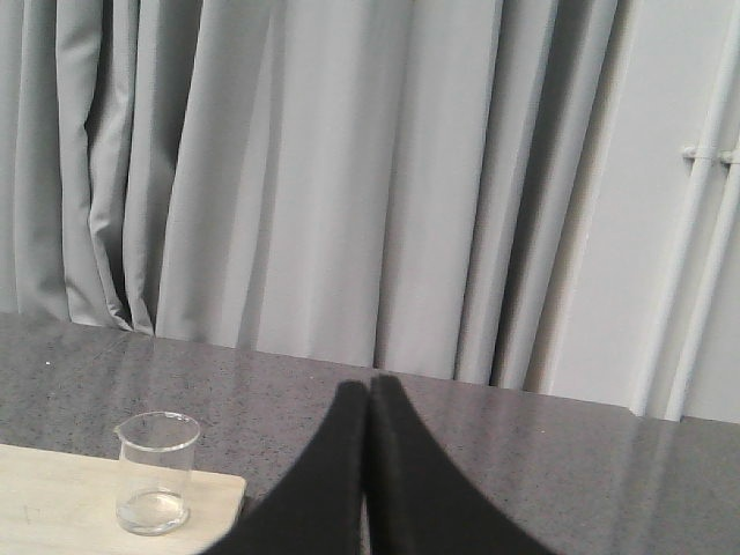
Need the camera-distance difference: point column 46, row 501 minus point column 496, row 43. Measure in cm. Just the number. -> -31.4
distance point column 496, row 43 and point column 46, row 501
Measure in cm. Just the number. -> 63.7
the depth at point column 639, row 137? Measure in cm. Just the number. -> 71.5
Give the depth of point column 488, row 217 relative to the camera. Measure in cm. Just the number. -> 73.4
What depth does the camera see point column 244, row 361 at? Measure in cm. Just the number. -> 71.4
